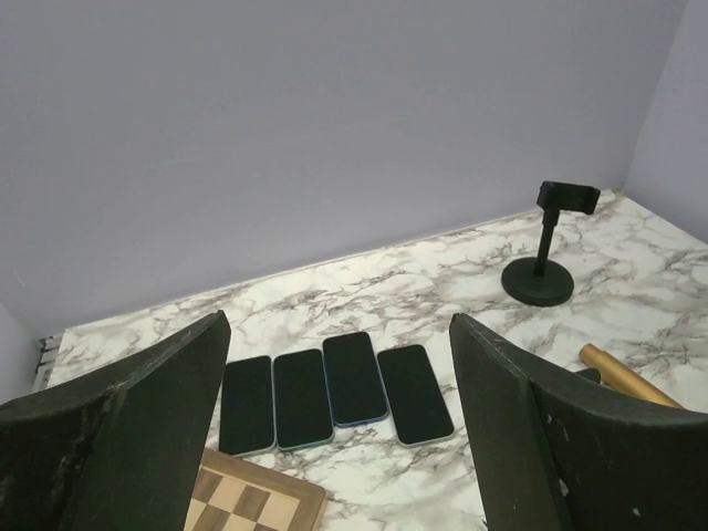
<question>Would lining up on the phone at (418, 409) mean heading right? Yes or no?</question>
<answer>Yes</answer>
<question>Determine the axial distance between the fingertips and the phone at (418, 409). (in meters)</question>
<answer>About 0.133 m along the axis.</answer>
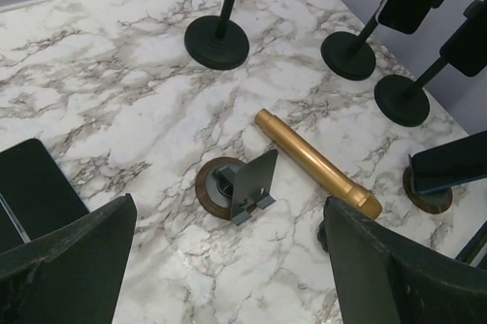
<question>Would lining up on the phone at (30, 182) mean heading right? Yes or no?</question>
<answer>No</answer>
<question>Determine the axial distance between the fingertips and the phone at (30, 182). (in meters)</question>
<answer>About 0.191 m along the axis.</answer>
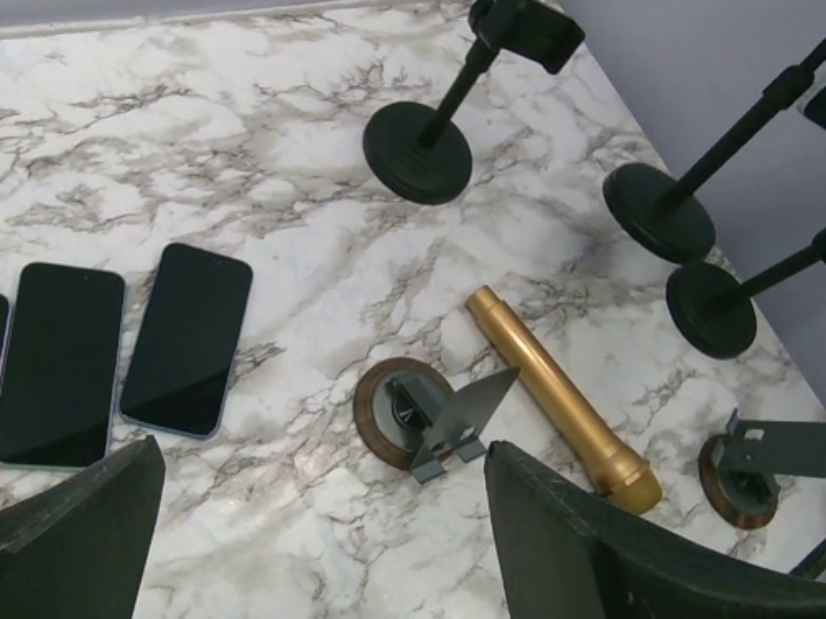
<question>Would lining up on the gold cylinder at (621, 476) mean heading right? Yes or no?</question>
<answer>Yes</answer>
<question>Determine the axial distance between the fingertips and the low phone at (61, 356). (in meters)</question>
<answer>About 0.209 m along the axis.</answer>
